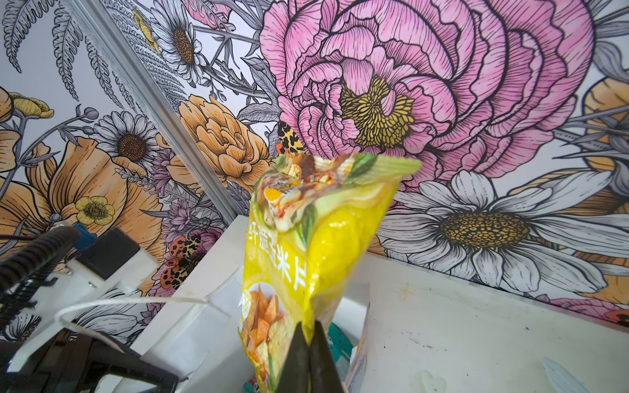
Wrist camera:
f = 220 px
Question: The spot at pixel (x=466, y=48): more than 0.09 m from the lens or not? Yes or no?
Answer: Yes.

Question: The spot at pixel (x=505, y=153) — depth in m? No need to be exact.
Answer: 0.24 m.

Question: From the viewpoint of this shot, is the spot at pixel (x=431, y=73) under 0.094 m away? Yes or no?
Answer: No.

